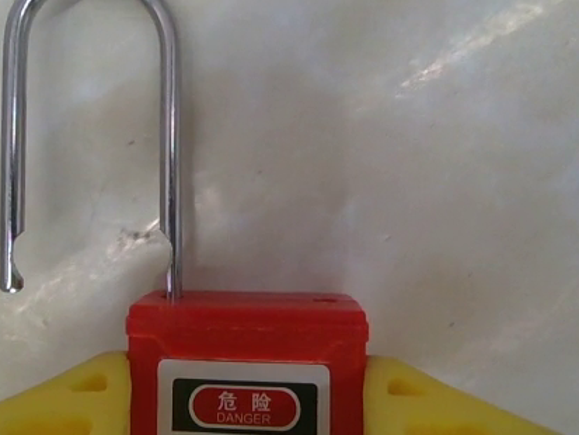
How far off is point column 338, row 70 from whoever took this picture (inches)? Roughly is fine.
4
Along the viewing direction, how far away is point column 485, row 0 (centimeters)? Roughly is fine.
10
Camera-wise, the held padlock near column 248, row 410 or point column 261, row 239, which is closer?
held padlock near column 248, row 410
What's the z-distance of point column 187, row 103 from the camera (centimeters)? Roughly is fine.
10
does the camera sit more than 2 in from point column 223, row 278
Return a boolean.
True
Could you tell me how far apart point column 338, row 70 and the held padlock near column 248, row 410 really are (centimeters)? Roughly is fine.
6
